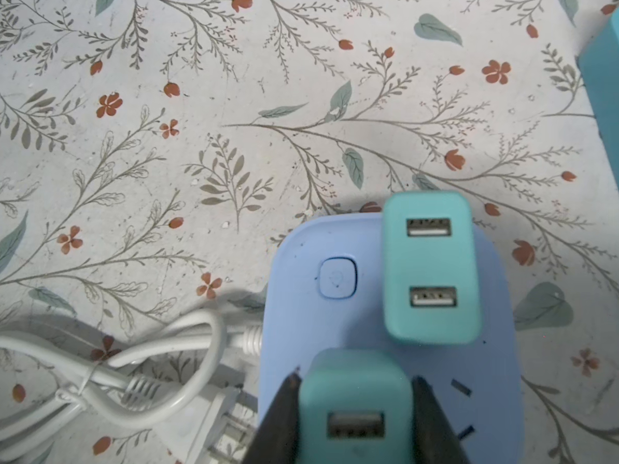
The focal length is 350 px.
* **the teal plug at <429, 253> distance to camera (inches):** 3.8
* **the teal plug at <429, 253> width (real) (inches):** 1.0
